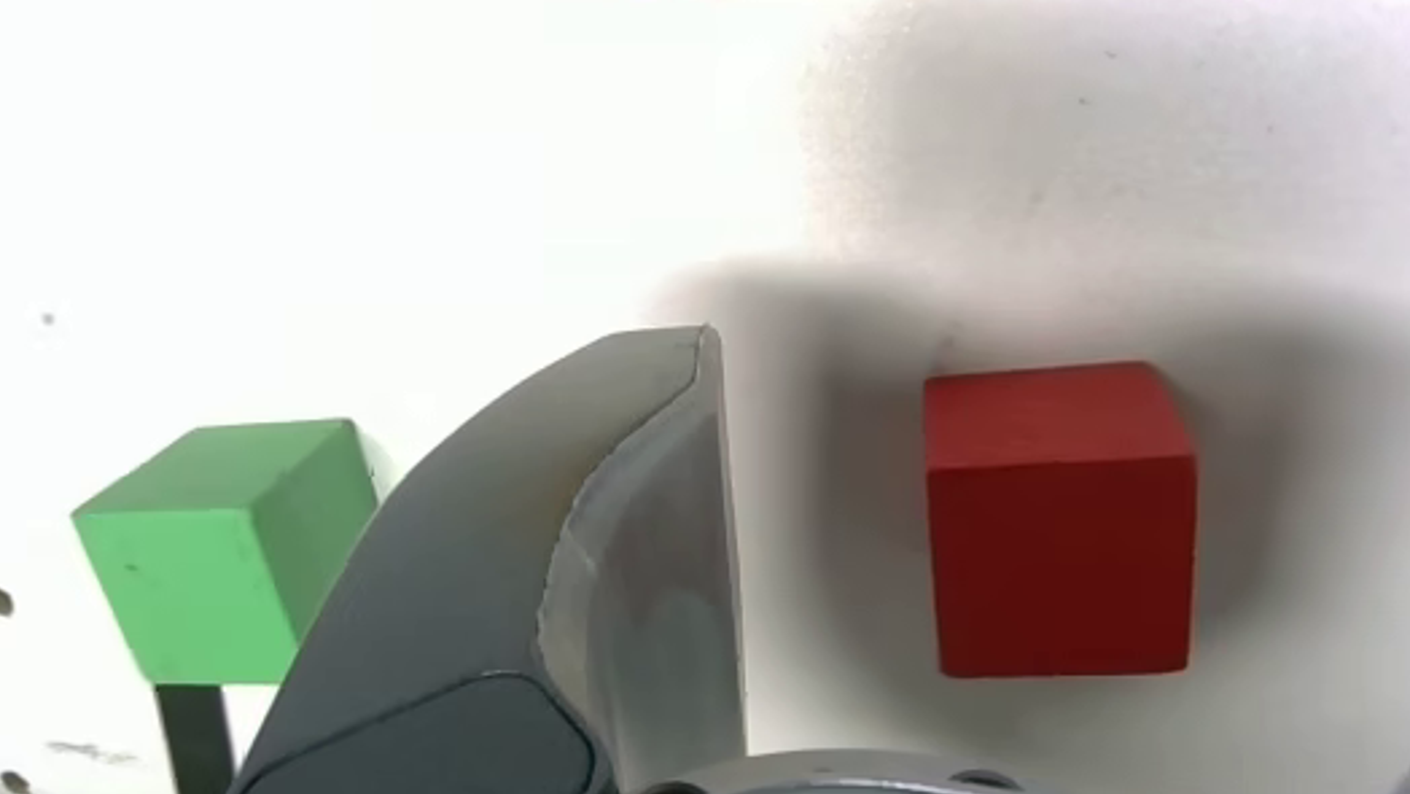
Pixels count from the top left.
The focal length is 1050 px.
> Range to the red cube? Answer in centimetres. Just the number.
16.1
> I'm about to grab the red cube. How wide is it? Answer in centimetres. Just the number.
4.0
